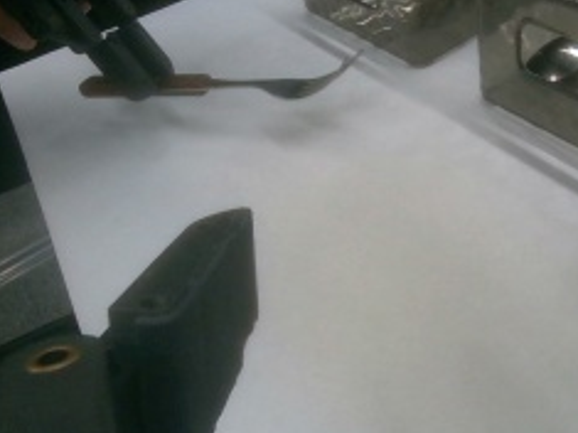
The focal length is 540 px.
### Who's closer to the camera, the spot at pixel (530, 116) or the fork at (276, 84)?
the spot at pixel (530, 116)

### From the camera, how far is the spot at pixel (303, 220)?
10.8 in

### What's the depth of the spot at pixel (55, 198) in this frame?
13.7 in

